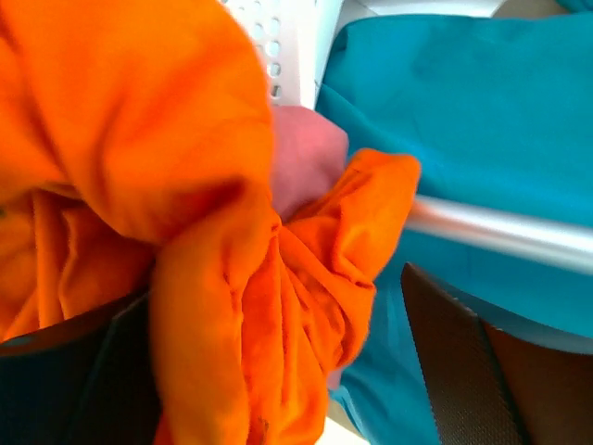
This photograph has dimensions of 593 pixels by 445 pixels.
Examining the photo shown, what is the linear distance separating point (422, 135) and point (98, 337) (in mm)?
261

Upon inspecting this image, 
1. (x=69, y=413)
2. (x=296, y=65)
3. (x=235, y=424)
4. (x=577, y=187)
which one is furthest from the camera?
(x=577, y=187)

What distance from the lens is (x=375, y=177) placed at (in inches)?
7.64

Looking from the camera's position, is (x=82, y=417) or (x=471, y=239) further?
(x=471, y=239)

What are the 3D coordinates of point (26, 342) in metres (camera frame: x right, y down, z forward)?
(-0.055, 0.023, 0.072)

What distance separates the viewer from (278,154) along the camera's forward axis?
186 millimetres

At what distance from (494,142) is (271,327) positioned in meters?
0.213

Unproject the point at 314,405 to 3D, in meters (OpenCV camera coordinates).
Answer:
(0.007, 0.090, 0.181)

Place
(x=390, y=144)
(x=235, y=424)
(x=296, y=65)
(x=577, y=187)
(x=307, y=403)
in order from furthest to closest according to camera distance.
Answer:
(x=390, y=144) > (x=577, y=187) > (x=296, y=65) > (x=307, y=403) > (x=235, y=424)

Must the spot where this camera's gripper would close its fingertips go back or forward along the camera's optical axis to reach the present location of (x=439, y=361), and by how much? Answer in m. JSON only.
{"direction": "back", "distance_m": 0.041}

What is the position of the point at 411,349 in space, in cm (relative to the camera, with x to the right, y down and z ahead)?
(7.9, 8.8, 25.5)

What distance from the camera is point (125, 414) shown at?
9.2 centimetres

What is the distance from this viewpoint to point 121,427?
90 mm

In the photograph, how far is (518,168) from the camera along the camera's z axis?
0.244m

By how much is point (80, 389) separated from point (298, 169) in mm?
141

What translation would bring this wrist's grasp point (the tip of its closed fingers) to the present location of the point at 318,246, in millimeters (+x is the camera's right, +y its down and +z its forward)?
(11, -7, 34)

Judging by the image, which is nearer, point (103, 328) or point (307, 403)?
point (103, 328)

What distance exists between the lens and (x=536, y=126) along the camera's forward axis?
0.245 metres

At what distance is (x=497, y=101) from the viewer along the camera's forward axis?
0.259 m

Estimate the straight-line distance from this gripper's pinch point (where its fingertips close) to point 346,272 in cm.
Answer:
4.2

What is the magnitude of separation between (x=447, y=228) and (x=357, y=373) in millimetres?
133

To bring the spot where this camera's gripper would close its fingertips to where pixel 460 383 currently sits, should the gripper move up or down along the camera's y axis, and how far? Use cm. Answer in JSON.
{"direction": "down", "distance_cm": 2.4}

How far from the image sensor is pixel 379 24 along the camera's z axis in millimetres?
295

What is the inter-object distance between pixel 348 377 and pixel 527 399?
0.738 feet

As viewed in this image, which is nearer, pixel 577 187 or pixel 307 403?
pixel 307 403

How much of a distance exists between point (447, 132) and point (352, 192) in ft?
0.423

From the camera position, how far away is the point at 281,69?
20.8 cm
